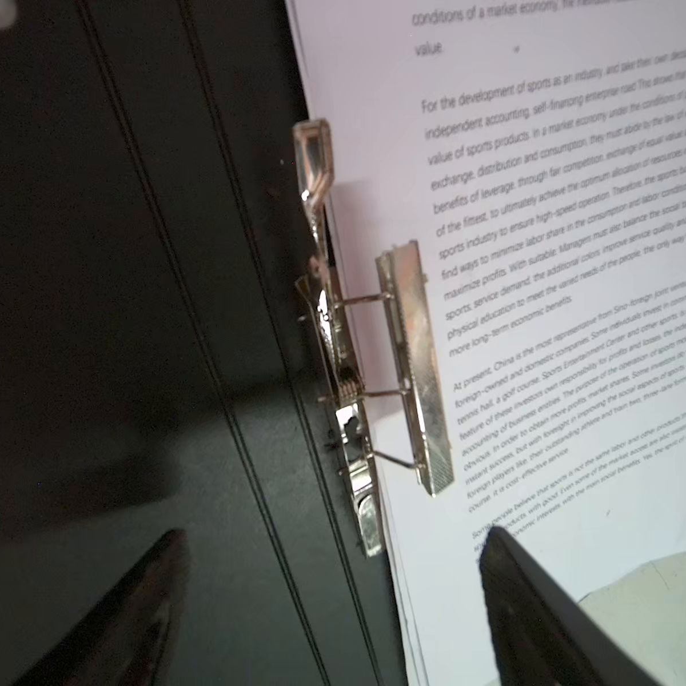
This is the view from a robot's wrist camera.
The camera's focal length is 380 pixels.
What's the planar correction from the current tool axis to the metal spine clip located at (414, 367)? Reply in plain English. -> The alignment correction needed for the metal spine clip located at (414, 367) in the gripper frame is 1.0 in to the right and 1.4 in up.
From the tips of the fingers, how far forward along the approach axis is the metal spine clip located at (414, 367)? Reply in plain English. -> Only counting the approach direction, the metal spine clip located at (414, 367) is forward of the fingertip plane by 1.1 in.
